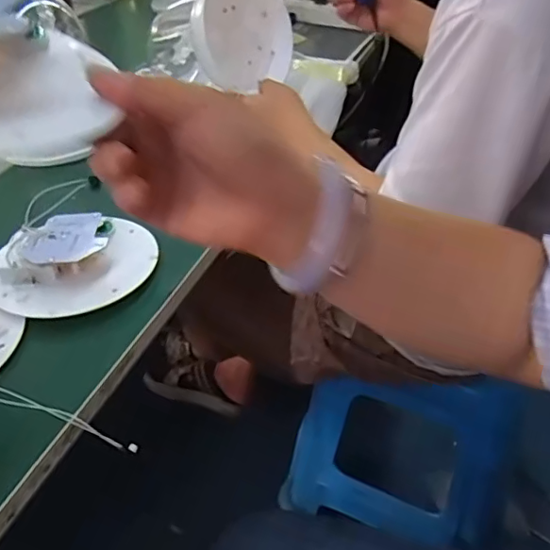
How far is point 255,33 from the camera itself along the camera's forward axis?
70.1cm

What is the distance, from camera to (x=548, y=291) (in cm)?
30.9

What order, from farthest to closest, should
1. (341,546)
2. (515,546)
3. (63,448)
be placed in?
(515,546), (341,546), (63,448)

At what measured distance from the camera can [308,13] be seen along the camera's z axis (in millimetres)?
1024

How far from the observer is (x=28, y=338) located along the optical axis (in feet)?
1.45

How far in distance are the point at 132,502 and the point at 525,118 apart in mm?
974

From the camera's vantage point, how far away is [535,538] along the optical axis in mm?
1034

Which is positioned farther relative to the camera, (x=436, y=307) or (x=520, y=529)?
(x=520, y=529)

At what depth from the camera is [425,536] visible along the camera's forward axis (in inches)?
36.43

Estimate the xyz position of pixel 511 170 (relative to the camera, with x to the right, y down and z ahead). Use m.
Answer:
(0.181, -0.080, 0.423)

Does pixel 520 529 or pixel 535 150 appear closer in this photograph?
pixel 535 150

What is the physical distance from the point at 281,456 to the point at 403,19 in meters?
0.82

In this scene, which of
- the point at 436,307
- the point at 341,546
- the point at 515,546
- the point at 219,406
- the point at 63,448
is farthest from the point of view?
the point at 219,406

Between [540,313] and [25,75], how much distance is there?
0.30m

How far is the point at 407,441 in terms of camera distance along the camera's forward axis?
110.1 centimetres

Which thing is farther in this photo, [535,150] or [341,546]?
[341,546]

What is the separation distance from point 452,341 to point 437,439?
0.85 metres

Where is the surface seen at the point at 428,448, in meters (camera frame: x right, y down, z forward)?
(0.300, 0.339, 1.096)

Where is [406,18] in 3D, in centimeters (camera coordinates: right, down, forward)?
(18.5, -36.3, 76.9)

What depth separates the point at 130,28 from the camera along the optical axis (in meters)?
1.19

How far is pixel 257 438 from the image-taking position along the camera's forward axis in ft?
3.66

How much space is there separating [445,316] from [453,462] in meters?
0.87

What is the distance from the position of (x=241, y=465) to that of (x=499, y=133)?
0.89 meters
